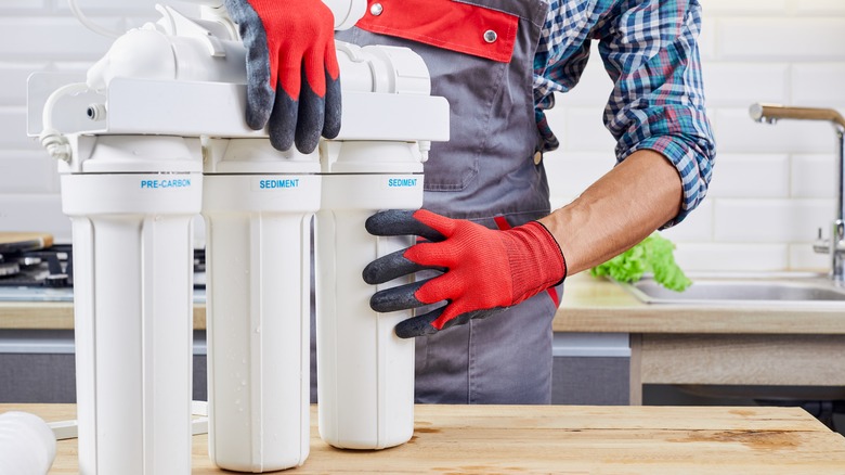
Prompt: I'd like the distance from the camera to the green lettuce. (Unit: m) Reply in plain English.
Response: Its depth is about 2.47 m.

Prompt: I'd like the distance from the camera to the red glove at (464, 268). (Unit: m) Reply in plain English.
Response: Its depth is about 1.43 m.

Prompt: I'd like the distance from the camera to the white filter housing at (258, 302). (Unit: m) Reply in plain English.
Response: Its depth is about 1.30 m.

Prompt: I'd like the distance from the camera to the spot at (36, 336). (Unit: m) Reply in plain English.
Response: Its depth is about 2.13 m.

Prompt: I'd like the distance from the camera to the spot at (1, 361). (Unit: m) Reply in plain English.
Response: Its depth is about 2.13 m.

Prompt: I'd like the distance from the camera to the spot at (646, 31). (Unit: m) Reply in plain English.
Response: Its depth is about 1.73 m.

